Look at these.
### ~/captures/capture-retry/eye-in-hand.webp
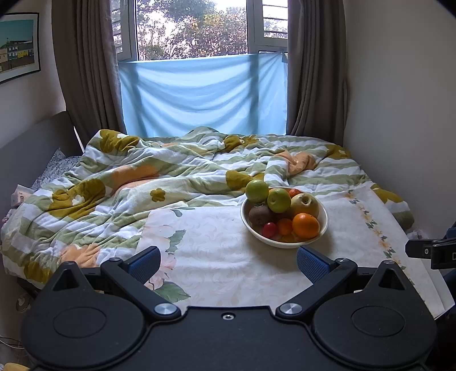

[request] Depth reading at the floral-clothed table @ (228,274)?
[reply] 37.1 cm
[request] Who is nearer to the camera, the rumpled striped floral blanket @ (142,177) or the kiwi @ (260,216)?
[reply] the kiwi
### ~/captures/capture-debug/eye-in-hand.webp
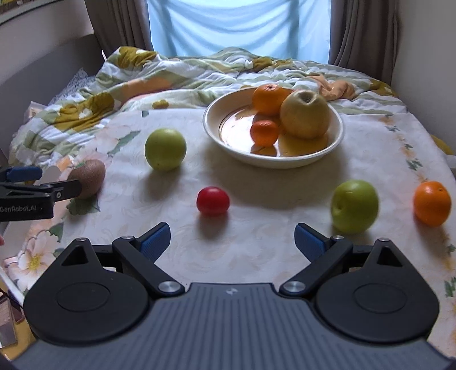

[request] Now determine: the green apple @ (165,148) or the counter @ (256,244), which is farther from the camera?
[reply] the green apple
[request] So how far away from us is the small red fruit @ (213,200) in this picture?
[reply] 20.3 cm
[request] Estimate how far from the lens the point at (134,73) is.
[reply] 90.5 cm
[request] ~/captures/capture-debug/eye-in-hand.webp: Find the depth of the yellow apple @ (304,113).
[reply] 24.8 cm
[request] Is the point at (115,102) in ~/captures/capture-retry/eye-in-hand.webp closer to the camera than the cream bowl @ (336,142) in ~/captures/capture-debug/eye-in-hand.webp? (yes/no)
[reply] no
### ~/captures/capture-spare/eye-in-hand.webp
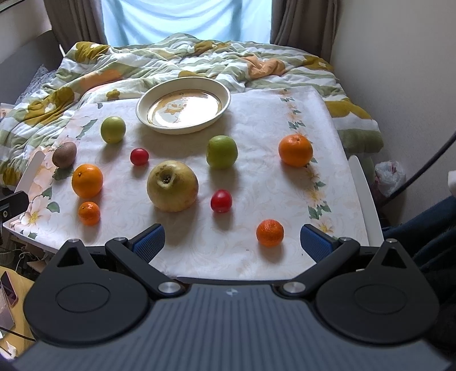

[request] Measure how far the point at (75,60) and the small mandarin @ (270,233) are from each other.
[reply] 135.6 cm
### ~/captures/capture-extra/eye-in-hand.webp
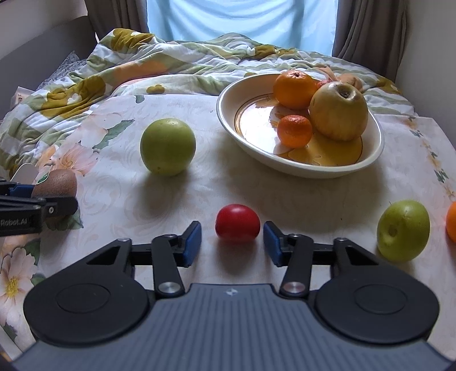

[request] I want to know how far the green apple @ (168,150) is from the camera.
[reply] 17.6 cm
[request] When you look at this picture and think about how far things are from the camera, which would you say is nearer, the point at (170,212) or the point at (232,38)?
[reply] the point at (170,212)
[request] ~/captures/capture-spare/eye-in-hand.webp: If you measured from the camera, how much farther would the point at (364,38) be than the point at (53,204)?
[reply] 48.0 cm
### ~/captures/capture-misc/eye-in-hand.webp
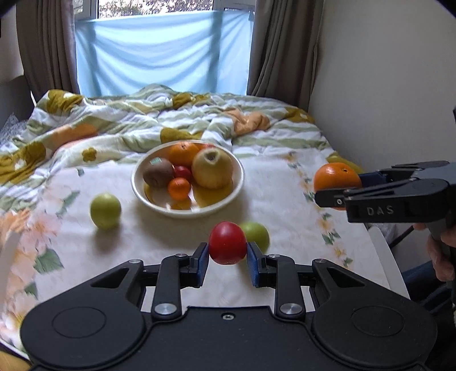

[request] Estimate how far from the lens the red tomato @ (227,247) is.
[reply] 13.7 cm
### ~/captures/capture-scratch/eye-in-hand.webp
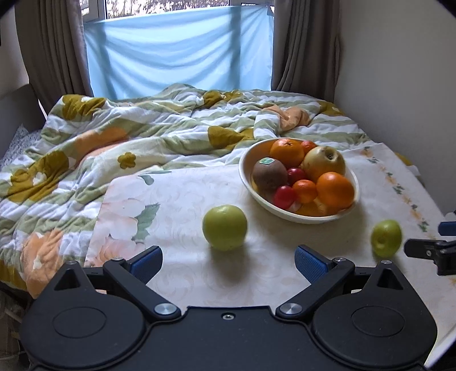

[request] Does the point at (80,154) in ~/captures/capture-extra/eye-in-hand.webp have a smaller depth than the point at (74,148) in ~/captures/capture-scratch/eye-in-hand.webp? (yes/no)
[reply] yes
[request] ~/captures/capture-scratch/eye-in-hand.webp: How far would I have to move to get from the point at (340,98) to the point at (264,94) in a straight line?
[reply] 54.2 cm
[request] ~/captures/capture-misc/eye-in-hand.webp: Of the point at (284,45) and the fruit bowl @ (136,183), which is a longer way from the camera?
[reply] the point at (284,45)
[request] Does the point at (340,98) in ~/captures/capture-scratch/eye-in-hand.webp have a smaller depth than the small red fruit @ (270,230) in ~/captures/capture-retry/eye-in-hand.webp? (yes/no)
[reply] no
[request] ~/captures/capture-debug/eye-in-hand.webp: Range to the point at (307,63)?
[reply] 103.5 cm
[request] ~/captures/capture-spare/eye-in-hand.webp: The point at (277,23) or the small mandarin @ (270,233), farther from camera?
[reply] the point at (277,23)
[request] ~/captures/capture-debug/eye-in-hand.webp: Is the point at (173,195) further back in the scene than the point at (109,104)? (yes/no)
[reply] no
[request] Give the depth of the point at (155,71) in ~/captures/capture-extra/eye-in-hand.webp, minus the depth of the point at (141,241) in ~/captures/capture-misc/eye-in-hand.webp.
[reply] 45.2 cm
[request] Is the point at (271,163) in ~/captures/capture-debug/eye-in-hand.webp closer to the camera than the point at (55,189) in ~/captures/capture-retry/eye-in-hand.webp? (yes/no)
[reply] yes
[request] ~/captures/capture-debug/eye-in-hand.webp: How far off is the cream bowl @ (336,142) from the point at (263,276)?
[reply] 17.2 cm
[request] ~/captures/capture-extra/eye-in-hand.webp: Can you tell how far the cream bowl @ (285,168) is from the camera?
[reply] 17.5 cm
